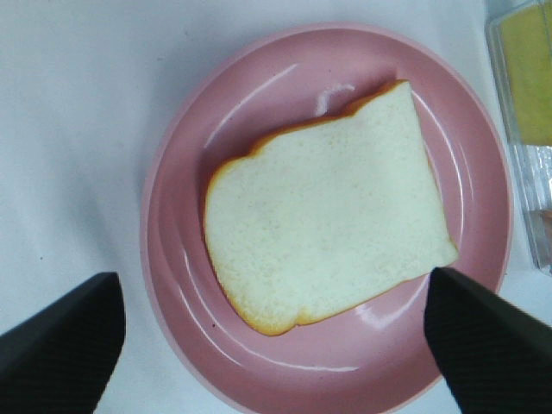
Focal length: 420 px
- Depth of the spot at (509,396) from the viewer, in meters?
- 0.084 m
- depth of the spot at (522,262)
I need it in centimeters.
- 29.9 cm
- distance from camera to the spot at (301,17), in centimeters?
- 23.7 cm
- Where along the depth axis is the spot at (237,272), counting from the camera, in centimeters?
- 21.2 cm
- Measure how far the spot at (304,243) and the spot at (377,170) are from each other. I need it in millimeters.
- 55 mm
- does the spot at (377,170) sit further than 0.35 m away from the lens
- Nope
